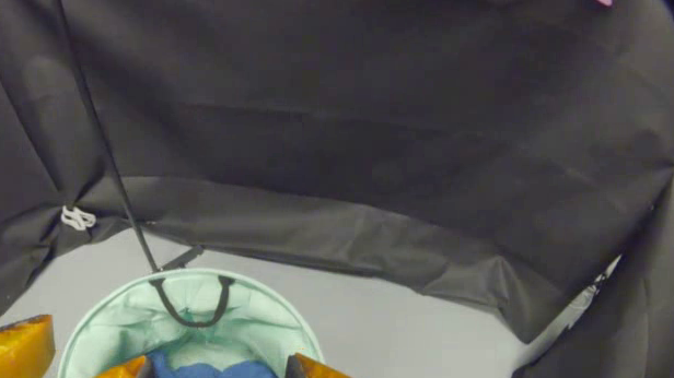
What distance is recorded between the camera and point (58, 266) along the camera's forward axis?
75.1 cm

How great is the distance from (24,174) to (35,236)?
0.218 metres

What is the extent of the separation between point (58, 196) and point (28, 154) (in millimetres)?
175

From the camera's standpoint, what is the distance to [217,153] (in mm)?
783

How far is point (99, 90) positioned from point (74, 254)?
0.564m

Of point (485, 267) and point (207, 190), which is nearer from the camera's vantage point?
point (207, 190)

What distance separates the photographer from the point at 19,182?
0.658 meters

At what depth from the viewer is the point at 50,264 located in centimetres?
74.7

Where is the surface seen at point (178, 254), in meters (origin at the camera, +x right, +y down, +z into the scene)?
(-0.433, 0.204, 0.878)

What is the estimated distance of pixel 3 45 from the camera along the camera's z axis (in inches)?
20.56

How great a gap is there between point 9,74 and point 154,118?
1.543ft

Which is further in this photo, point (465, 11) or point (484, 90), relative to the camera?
point (484, 90)

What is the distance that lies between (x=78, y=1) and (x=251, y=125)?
503mm

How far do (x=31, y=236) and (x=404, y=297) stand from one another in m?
1.111

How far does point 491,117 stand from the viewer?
683 mm

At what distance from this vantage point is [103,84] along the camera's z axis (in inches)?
24.96

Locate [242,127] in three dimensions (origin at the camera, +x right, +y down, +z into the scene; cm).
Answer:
(-19.8, -15.5, 72.9)

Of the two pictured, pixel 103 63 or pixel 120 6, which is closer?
pixel 120 6

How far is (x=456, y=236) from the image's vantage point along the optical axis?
0.973 m

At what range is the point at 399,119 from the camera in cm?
70.7

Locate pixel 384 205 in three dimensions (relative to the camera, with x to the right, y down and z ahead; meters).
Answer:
(0.123, 0.046, 0.890)
